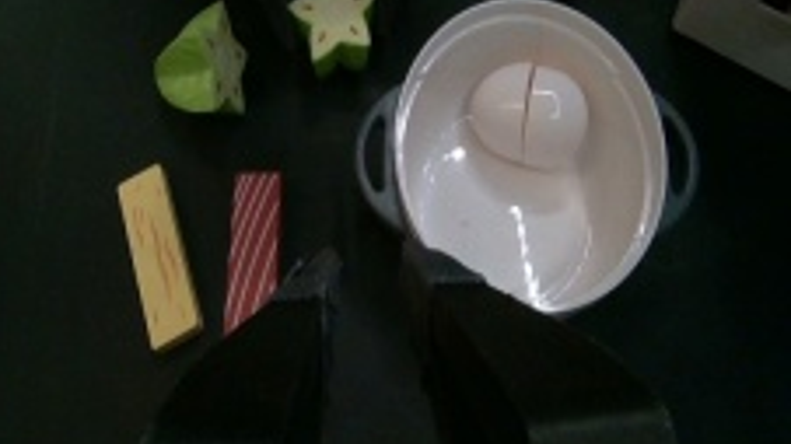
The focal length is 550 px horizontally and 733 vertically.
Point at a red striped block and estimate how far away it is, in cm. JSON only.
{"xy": [257, 194], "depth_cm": 28.1}
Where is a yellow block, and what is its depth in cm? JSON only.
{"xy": [166, 291], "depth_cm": 27.0}
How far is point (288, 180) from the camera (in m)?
0.293
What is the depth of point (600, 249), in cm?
25.2
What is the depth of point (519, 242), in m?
0.268
